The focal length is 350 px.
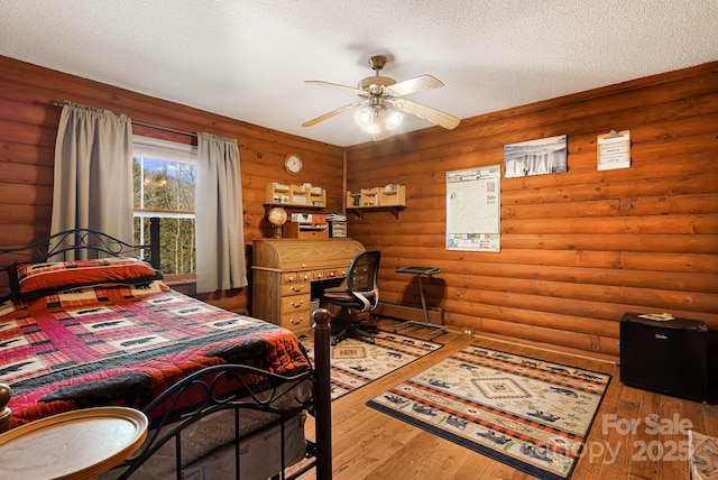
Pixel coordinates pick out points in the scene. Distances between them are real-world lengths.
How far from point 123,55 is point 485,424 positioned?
3.56 meters

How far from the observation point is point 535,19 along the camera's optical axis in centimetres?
215

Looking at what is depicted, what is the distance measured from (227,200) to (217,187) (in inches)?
6.4

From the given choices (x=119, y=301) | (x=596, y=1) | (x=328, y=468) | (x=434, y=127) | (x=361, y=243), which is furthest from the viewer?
(x=361, y=243)

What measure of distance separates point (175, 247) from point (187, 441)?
9.76 ft

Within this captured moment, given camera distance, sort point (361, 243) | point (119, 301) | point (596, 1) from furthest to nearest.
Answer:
1. point (361, 243)
2. point (119, 301)
3. point (596, 1)

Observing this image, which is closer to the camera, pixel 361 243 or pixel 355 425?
pixel 355 425

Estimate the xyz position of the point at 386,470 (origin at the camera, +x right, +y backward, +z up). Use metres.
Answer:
(0.14, -1.78, -1.16)

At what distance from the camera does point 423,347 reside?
3631 mm

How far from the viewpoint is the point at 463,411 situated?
235cm

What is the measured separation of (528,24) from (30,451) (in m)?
2.85

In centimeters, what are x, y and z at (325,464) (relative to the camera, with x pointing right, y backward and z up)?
(-13, -137, -87)

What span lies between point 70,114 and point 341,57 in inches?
88.6

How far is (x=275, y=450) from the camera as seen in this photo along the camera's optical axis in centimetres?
146

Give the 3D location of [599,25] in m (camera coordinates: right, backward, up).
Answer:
(1.49, -2.20, 1.33)

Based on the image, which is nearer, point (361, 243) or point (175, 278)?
point (175, 278)

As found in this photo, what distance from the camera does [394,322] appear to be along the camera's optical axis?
4.60 metres

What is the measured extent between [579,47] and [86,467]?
323 centimetres

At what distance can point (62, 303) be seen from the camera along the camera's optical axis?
222cm

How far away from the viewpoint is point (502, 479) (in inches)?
67.3

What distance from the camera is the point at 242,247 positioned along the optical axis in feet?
13.1

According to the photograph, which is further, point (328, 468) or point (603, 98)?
point (603, 98)

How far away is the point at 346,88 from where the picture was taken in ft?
7.98
